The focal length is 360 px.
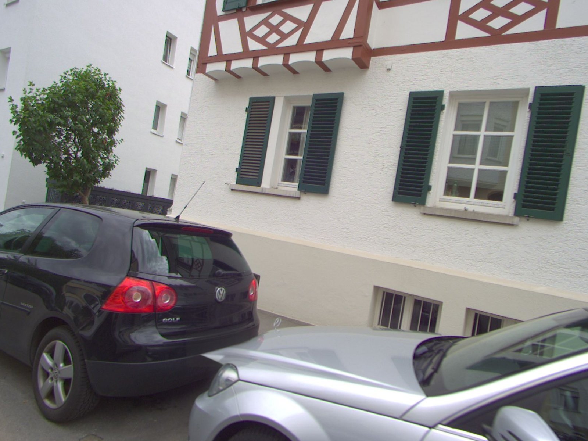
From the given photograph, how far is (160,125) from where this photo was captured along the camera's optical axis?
52.3ft

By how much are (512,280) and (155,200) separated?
12.2 m

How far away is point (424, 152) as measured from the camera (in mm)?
4983

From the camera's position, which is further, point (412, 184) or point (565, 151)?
point (412, 184)

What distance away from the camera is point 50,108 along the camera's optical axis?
31.8 feet

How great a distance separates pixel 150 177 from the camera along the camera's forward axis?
15.9m

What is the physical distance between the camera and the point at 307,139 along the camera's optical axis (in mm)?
6164

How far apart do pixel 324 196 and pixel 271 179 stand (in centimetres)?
115

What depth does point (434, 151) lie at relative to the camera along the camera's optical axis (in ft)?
16.2

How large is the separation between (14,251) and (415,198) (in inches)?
178

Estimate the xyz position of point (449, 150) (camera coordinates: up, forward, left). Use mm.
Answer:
(952, 5090, -2216)

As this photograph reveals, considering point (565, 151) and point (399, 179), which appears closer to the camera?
point (565, 151)

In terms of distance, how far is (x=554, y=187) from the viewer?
4.12m

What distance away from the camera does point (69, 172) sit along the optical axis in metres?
10.6

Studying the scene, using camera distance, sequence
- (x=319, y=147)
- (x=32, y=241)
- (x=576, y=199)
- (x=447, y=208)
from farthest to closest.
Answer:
(x=319, y=147)
(x=447, y=208)
(x=576, y=199)
(x=32, y=241)

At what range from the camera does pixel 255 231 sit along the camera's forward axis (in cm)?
655

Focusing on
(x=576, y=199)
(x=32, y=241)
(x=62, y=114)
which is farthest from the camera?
(x=62, y=114)

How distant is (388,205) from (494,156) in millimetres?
1556

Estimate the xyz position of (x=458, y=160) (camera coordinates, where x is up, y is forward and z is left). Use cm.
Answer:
(83, 514, -238)

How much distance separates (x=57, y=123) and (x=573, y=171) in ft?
35.6

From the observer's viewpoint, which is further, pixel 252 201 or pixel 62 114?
pixel 62 114

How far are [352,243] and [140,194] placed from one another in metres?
10.2

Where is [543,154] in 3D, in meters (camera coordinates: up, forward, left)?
(0.77, 4.26, -3.01)
